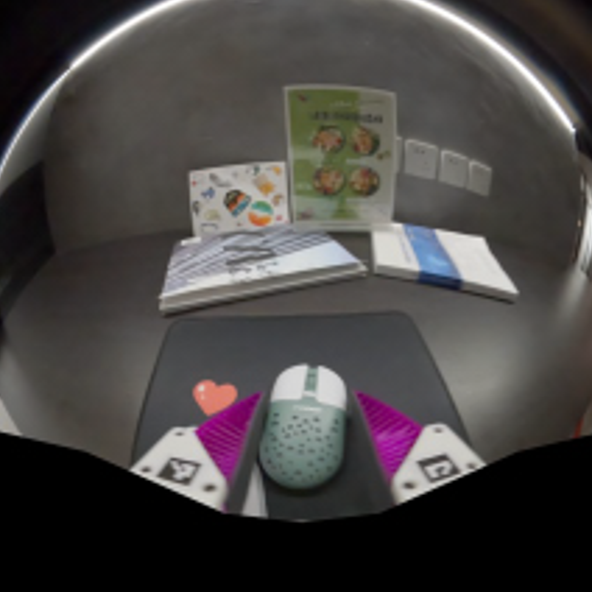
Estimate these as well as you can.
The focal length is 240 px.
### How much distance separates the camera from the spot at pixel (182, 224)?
About 55.2 centimetres.

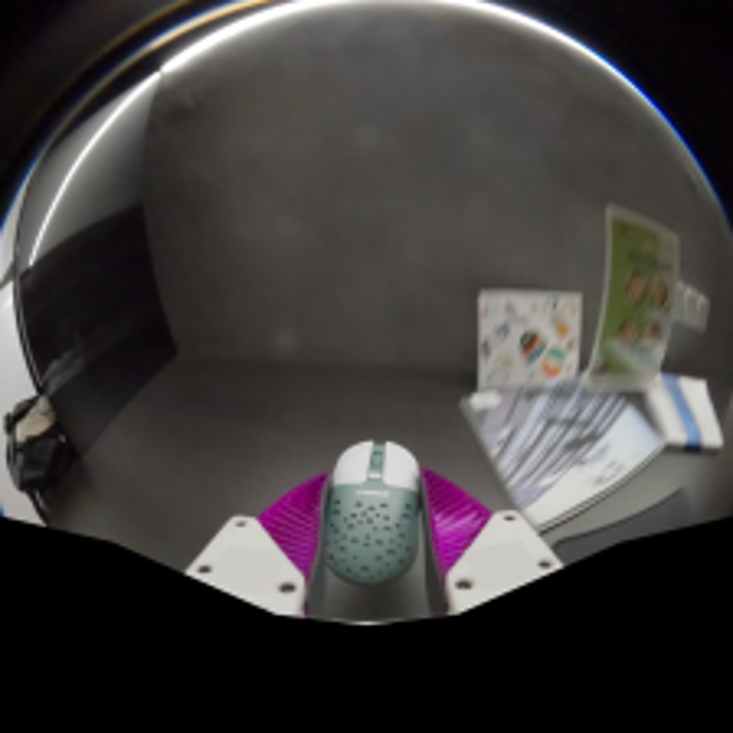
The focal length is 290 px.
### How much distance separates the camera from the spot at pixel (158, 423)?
About 40.7 centimetres.

